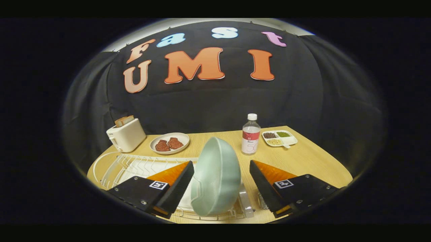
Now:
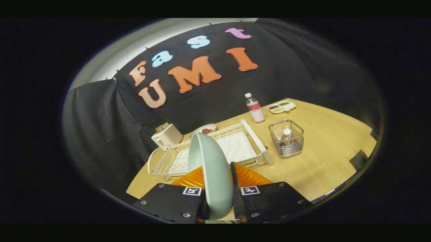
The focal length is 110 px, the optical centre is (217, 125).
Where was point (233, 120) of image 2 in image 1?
[212, 136]
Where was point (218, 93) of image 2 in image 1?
[206, 97]
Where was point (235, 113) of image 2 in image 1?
[219, 128]
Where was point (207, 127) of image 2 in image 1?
[178, 136]
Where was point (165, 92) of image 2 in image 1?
[148, 78]
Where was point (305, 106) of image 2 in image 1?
[305, 144]
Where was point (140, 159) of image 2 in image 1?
[98, 147]
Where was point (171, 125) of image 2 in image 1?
[136, 120]
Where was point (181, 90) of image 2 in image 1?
[167, 80]
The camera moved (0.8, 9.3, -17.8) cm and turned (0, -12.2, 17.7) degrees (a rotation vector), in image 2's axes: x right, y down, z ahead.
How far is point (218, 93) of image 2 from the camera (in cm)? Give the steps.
In image 1: (206, 97)
Lens distortion: too large to triangulate
Depth ≈ 75.7 cm
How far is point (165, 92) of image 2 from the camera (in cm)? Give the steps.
In image 1: (148, 78)
Lens distortion: too large to triangulate
Depth ≈ 79.3 cm
